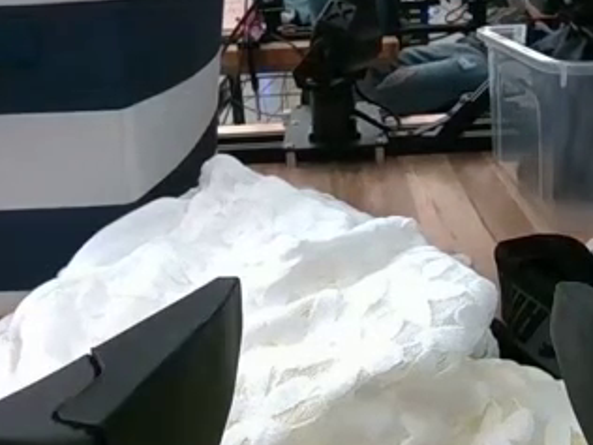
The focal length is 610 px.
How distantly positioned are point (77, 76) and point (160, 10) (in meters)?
0.080

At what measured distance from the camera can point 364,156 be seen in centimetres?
81.6

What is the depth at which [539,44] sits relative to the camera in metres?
0.556

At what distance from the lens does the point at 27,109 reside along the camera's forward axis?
40.1 cm

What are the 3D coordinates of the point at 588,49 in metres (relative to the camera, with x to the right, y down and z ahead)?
(0.254, -0.151, 0.505)

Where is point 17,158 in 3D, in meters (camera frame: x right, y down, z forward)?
(-0.184, -0.043, 0.419)

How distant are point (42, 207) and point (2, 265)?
63mm

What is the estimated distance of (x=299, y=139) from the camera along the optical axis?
0.837m

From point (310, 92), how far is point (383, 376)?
609 millimetres

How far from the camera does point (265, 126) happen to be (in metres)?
0.957

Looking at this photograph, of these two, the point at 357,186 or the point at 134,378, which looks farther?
the point at 357,186

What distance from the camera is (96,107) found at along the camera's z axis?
0.400m

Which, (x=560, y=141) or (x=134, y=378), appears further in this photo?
(x=560, y=141)

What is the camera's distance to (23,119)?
404 mm

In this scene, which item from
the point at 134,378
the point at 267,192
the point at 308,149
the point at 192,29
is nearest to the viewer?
the point at 134,378

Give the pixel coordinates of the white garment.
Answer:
[306,348]

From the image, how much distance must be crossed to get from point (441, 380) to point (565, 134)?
37.5 cm

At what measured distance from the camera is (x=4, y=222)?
1.465ft
